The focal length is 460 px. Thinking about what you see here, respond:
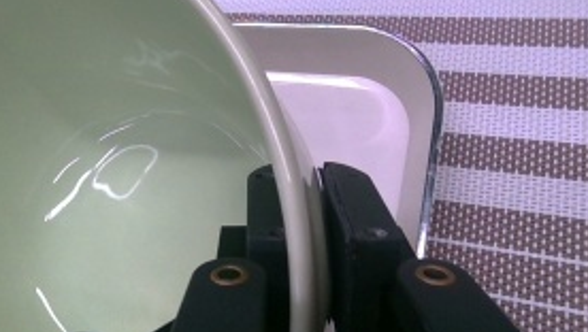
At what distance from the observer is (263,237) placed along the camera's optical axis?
0.077m

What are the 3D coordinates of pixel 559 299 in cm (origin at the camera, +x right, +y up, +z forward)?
(6.8, -3.4, 12.2)

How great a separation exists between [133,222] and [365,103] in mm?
89

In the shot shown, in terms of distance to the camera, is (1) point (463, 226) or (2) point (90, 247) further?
(2) point (90, 247)

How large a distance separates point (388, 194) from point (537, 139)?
4.7cm

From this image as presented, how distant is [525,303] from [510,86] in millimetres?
67

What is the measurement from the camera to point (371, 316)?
75mm

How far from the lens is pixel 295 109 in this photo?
0.520 ft

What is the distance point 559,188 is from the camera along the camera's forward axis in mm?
133

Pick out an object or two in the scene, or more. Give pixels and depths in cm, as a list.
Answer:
- bowl (30,196): 16.3 cm
- plate (371,105): 15.3 cm

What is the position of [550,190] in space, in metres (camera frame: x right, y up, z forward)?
(0.072, -0.007, 0.133)

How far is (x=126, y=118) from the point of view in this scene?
0.164m

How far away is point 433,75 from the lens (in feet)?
0.447

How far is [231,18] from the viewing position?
191 mm

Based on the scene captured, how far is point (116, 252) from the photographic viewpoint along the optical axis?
0.512ft

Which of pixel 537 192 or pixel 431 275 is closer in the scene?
pixel 431 275

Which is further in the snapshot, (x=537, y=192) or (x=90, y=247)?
(x=90, y=247)

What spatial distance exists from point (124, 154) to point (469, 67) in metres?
0.123
